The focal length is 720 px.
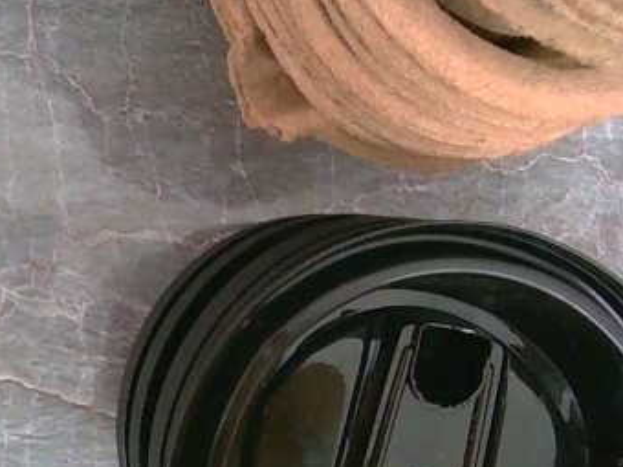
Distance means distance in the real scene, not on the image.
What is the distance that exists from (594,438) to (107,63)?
0.13 m

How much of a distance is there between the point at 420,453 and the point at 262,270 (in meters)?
0.04

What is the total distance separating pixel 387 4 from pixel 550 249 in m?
0.05

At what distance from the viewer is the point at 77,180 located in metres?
0.16

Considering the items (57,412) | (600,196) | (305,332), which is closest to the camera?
(305,332)

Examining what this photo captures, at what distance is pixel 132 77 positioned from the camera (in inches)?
6.61

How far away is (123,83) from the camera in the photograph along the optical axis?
0.548ft

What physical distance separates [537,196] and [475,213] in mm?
22

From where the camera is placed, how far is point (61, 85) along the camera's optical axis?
0.16 metres

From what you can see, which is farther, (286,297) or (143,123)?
(143,123)

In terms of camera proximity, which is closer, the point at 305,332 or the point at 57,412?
the point at 305,332

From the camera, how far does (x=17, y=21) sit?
0.516ft

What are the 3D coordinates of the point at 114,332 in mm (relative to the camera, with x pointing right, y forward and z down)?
(-46, 164, 23)

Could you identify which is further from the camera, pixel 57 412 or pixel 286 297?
pixel 57 412

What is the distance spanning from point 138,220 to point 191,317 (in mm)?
46

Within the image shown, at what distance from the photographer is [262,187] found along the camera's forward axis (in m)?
0.18

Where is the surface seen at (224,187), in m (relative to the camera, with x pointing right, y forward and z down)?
(-0.022, 0.177, -0.011)

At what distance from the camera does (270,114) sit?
5.25 inches

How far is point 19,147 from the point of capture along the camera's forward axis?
0.514 ft

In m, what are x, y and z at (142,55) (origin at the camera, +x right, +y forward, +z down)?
(-0.040, 0.169, -0.042)

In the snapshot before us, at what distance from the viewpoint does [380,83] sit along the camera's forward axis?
11.2 cm

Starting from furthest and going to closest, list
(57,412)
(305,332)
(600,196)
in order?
(600,196), (57,412), (305,332)

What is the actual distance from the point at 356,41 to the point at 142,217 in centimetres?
8.1
